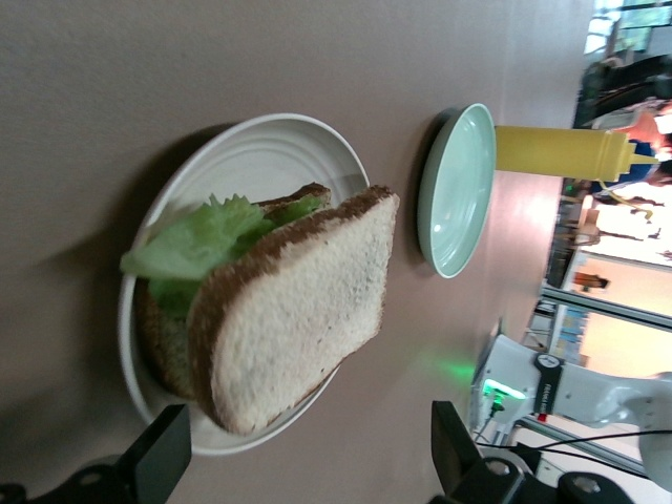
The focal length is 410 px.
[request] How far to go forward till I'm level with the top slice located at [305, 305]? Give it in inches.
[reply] Still 1.4in.
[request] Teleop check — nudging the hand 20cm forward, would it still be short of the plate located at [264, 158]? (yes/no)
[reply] no
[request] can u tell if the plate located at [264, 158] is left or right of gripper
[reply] The answer is left.
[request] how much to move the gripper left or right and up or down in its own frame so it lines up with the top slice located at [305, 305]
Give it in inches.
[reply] The gripper should go 0.2in left and 1.4in up.
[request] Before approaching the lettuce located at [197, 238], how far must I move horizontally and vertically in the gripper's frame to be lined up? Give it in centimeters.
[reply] The gripper should go 5.2cm left and 6.8cm up.
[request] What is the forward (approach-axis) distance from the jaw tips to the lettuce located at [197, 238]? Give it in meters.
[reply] 0.020m along the approach axis.
